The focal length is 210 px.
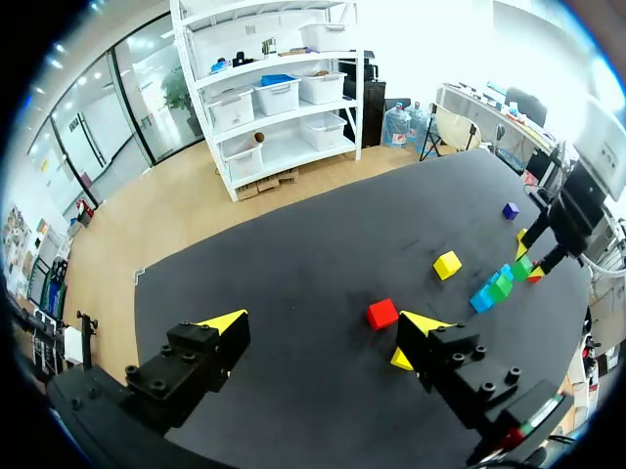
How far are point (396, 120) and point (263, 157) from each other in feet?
4.239

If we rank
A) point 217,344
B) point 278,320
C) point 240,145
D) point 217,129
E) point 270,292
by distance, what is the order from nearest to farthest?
point 217,344 < point 278,320 < point 270,292 < point 217,129 < point 240,145

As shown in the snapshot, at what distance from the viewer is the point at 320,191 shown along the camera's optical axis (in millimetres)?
1527

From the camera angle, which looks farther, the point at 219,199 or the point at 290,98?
the point at 219,199

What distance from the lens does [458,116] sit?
107.1 cm

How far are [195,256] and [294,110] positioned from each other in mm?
1242

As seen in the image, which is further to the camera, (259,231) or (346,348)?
(259,231)

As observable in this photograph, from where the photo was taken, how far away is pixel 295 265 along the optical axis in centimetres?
32.1

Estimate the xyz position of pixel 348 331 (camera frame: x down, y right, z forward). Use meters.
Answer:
(0.125, 0.035, 0.255)

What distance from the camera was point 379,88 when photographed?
1400 millimetres

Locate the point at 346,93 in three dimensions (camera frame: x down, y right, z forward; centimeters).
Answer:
(-124.3, 20.7, 143.3)

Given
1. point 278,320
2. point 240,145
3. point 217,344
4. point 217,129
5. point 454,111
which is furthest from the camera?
point 454,111

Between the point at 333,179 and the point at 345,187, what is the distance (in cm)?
123.7

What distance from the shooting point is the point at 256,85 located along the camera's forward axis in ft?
3.739

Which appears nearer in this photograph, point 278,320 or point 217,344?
point 217,344

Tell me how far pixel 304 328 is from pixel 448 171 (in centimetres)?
51.3

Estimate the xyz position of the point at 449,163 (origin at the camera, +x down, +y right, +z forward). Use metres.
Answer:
(-0.217, 0.366, 0.484)

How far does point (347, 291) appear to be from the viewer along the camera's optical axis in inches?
11.41

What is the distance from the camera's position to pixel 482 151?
0.553 metres

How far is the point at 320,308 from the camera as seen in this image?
27.7 centimetres

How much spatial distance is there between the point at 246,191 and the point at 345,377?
154.5 cm

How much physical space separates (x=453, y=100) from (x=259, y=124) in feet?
8.767

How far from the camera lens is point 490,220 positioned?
0.354m
